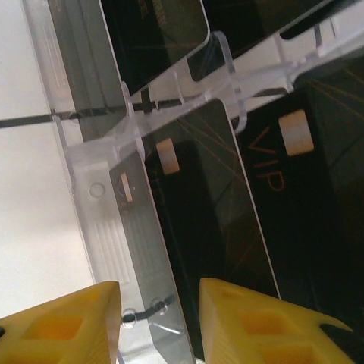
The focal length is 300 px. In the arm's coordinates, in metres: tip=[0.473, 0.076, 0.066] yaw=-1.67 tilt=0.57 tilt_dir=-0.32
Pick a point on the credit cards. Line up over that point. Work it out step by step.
Credit cards: at (214, 228)
Going straight down, the gripper lands at: (146, 272)
Gap right in the image ≈ 0.015 m
Gap up in the image ≈ 0.021 m
Image right, in the arm's axes = (cos(yaw), sin(yaw)) = (cos(-1.67), sin(-1.67)) = (-0.099, -0.995)
Image up, in the arm's axes = (-sin(yaw), cos(yaw)) = (0.995, -0.099)
Move = gap right × image right + gap up × image up = 0.015 × (-0.099, -0.995) + 0.021 × (0.995, -0.099) = (0.019, -0.017) m
Goal = tip + move = (0.473, 0.076) + (0.019, -0.017) = (0.492, 0.059) m
Distance to move = √(0.019² + (-0.017)²) = 0.025 m
Lined up to begin with (within 0.02 m)? 0.025 ≥ 0.02, so no
